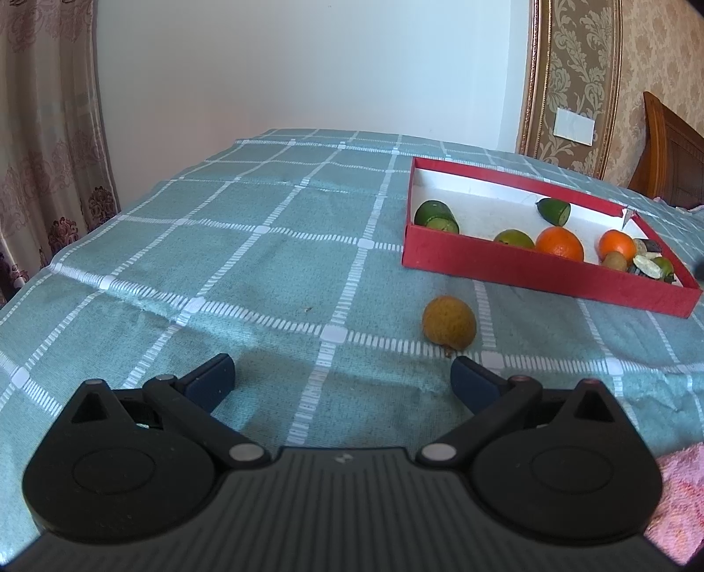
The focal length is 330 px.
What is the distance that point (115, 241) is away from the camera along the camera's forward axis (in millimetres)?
253

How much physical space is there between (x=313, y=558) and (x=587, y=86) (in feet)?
3.717

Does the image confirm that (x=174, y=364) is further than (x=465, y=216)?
No

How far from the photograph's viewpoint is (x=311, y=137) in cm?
58.4

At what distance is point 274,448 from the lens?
119 millimetres

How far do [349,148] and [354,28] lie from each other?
17.39 inches

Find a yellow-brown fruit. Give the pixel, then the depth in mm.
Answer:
(449, 324), 156 mm

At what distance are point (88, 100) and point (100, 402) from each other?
100.2cm

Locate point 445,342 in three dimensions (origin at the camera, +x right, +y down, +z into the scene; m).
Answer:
(0.052, 0.032, 0.160)

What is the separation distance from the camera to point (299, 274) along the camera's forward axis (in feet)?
0.718

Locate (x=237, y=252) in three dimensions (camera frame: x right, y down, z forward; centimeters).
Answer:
(-8.0, -2.0, 23.8)

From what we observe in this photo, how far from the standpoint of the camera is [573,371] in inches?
5.89

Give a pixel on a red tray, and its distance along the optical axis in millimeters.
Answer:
(506, 266), 205 millimeters

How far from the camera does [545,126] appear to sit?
0.723 m

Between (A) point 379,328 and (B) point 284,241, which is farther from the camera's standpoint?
(B) point 284,241

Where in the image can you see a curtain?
(49, 132)

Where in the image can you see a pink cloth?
[678, 502]

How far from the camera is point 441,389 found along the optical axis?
0.477 ft

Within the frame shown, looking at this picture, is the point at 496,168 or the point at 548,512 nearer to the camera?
the point at 548,512

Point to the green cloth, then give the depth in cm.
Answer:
(264, 229), 27.0 cm

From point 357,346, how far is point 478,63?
2.956ft

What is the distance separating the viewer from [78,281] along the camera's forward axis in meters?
0.201
